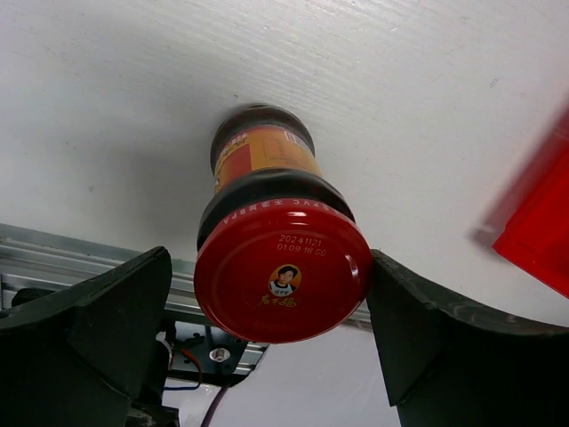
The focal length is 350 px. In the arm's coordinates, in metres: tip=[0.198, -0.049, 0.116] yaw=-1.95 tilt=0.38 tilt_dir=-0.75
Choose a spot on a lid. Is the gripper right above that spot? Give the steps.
Lid: pixel (283, 267)
Where the gripper would land: (265, 256)
Error right in the image: about 0.004 m
Error up in the image: about 0.014 m, after correcting for the viewing angle (in raw pixels, the point is below the landing spot)
Image right, in the arm's axes = (cos(yaw), sin(yaw)) = (cos(-1.95), sin(-1.95)) = (-0.370, -0.929)
Image up, in the arm's axes = (-sin(yaw), cos(yaw)) = (0.929, -0.370)
Move = error right * image right + error up * image up = 0.004 * (-0.370, -0.929) + 0.014 * (0.929, -0.370) = (0.012, -0.009) m
Goal = tip + move = (0.198, -0.049) + (0.012, -0.009) = (0.210, -0.058) m
Length of the move = sqrt(0.012^2 + (-0.009)^2) = 0.015 m
Lined up (within 0.02 m)? 0.015 < 0.02, so yes
